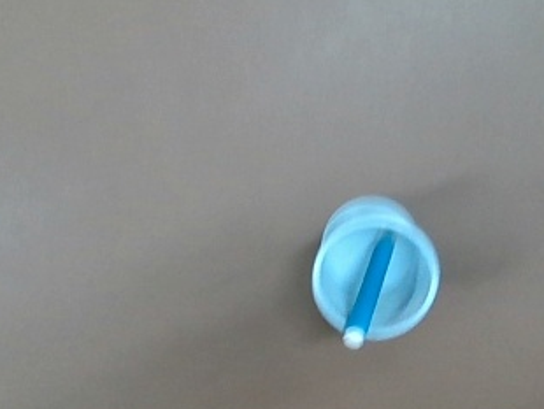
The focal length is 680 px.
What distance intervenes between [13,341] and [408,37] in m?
0.45

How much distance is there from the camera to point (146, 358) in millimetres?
624

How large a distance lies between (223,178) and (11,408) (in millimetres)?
312

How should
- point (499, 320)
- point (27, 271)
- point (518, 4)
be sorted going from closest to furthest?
point (518, 4) < point (499, 320) < point (27, 271)

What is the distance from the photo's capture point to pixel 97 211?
1.996 feet

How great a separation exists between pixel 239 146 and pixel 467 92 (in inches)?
7.56

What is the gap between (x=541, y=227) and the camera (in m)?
0.57

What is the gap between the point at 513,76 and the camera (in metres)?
0.55

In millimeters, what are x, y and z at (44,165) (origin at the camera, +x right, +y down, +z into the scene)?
(-202, -34, 608)

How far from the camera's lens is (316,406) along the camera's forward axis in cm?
61.2

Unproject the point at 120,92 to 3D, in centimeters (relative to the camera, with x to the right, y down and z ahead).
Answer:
(-13.0, -9.5, 59.0)

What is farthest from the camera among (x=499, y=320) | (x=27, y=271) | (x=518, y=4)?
(x=27, y=271)

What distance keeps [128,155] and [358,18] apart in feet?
0.74

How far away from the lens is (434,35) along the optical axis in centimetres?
55.5

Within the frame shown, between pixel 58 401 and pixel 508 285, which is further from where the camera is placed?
pixel 58 401

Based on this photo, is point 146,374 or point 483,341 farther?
point 146,374

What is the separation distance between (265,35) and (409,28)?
0.12m

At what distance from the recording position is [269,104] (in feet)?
1.90

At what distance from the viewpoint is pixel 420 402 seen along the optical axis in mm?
600

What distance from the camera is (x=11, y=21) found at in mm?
592

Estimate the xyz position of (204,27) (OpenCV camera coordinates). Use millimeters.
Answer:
(-56, -145, 575)

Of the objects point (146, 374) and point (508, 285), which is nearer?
point (508, 285)

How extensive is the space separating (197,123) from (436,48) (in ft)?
0.67
